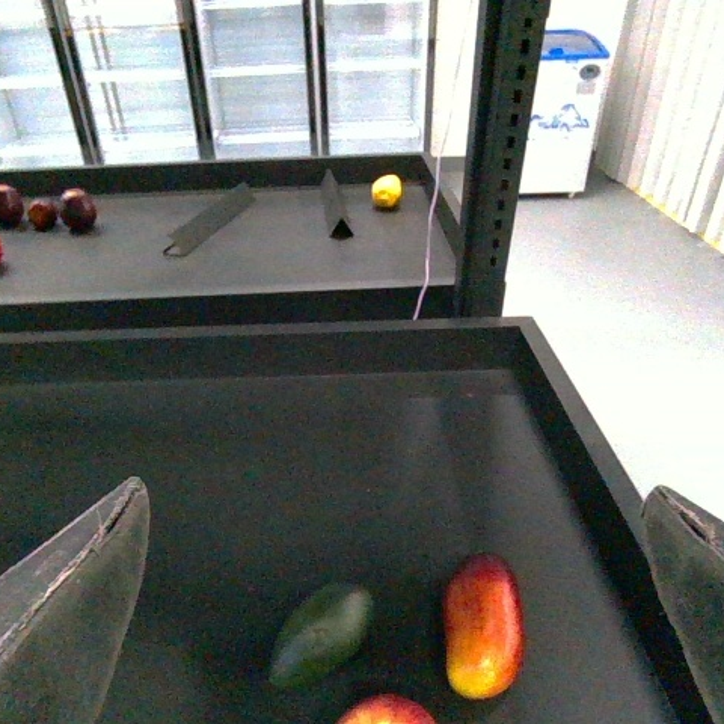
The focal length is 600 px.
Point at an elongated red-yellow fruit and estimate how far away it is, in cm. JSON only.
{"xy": [481, 602], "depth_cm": 47.6}
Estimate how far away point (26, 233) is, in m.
1.315
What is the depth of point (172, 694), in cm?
46.5
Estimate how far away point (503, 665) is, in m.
0.445
